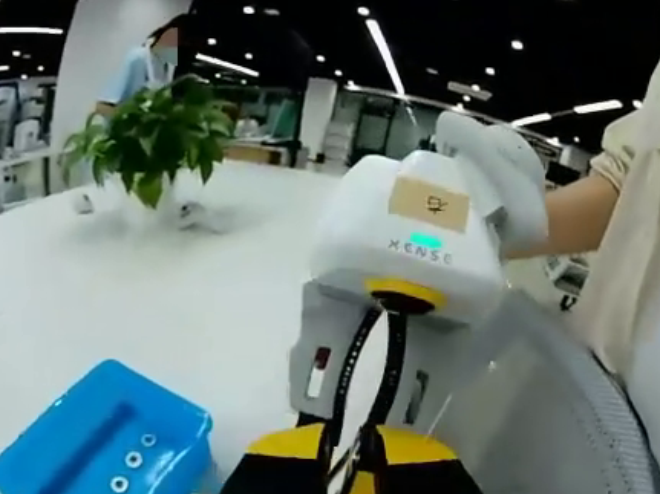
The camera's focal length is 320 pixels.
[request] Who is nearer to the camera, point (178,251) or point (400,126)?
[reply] point (178,251)
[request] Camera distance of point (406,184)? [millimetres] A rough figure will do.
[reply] 99
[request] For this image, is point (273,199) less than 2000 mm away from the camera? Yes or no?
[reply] Yes.
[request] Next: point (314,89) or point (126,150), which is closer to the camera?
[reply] point (126,150)
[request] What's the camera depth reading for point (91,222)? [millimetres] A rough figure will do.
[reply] 625
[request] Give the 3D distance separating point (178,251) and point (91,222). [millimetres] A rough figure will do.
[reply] 305
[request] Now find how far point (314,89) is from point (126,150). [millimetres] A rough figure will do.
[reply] 5365
